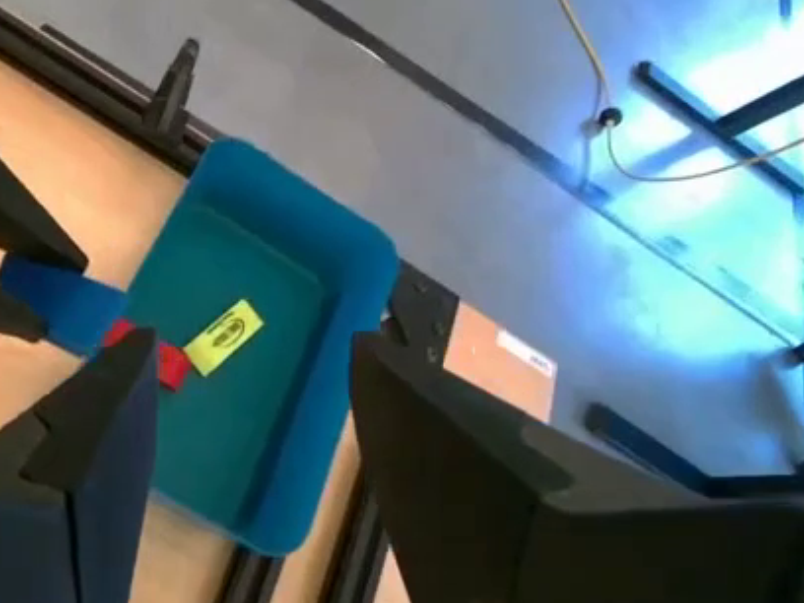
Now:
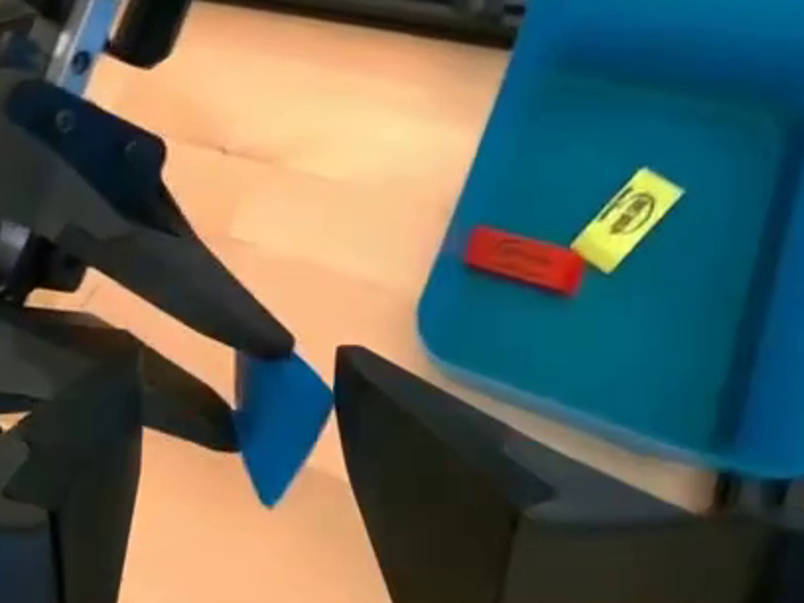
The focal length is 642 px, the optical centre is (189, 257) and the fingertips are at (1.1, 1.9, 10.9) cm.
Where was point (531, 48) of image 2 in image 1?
[197, 183]
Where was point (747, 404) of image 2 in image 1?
[265, 497]
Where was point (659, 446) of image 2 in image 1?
[208, 529]
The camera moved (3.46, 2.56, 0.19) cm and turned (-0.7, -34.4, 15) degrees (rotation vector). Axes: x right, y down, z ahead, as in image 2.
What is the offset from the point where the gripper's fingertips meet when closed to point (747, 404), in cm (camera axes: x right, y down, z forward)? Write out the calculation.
Same point in image 1: (265, 497)
Lens distortion: too large to triangulate
Estimated depth ≈ 25.2 cm
Right of the camera ≈ 22.3 cm
Down from the camera ≈ 5.9 cm
Offset = (right, down, depth) - fingertips = (22.3, 5.9, 25.2) - (1.1, 1.9, 10.9) = (21.2, 4.0, 14.3) cm
Would closing now pinch that exact spot? no
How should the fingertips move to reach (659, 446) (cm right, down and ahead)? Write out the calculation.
Same point in image 1: (208, 529)
Lens distortion: small
With the camera's turn undone = (208, 529) rotated by (0.7, 34.4, -15) degrees = (751, 516)
Parallax in x = 751 - 659 = 92 px
Pixels from centre = 751 - 189 = 562 px
Depth = (focal length × move right - pixels from centre × move ahead) / parallax = (642 × 3.46 - 562 × 0.19) / 92 = (2221.32 - 106.78) / 92 = 2114.54 / 92 = 23.0 cm
Right of the camera ≈ 17.1 cm
Down from the camera ≈ 6.8 cm
Offset = (right, down, depth) - fingertips = (17.1, 6.8, 23.0) - (1.1, 1.9, 10.9) = (16.0, 4.9, 12.1) cm
Would closing now pinch that exact spot? no
